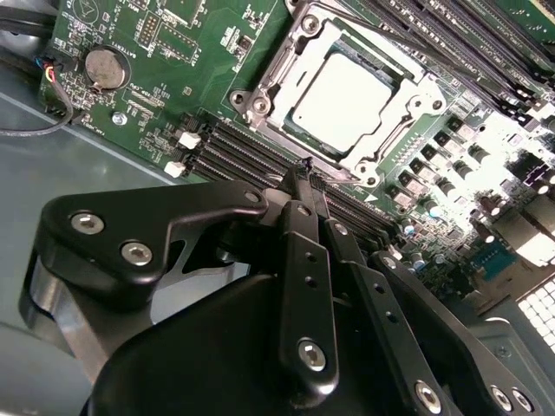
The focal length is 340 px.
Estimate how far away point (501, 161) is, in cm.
20.6
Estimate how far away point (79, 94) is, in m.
0.189
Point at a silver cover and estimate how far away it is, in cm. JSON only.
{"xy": [408, 91], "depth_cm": 17.8}
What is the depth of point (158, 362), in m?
0.058
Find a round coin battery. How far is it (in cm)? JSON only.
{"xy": [103, 68], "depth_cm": 17.6}
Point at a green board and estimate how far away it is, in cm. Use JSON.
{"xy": [166, 52], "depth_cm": 17.7}
